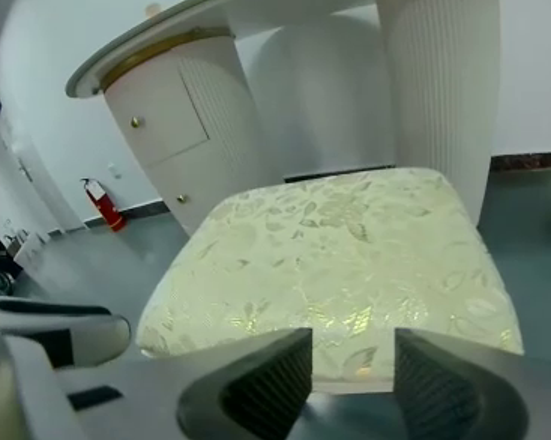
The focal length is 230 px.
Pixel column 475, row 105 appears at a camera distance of 0.309m.
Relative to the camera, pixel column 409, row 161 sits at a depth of 0.503m.
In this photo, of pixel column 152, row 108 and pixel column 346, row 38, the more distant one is pixel column 346, row 38.
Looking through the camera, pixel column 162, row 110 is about 0.492m away.
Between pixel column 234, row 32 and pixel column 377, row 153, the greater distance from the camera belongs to pixel column 377, row 153.
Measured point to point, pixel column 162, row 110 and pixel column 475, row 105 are 0.680m apart.
